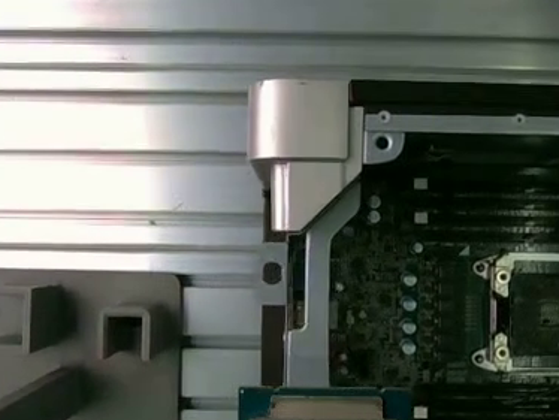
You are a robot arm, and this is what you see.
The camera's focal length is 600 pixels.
**distance camera the spot at pixel <133, 320>
Measure in inches.**
14

**Give me the range from the camera to the spot at pixel <253, 308>. Measure in inches.**
15

**What is the depth value of the spot at pixel <495, 269>, in inches?**
14

**So how far away from us is the spot at pixel <45, 359> in this picture, in inches?**
15

**The spot at pixel <372, 124> and the spot at pixel <510, 386>: which of them is farther from the lens?**
spot at pixel <510, 386>

**camera to the spot at pixel <5, 210> distance pls
Measure in inches.**
15

**Compute the norm of the vector from the spot at pixel <510, 386> to the spot at pixel <5, 210>. Measure in inches.**
13

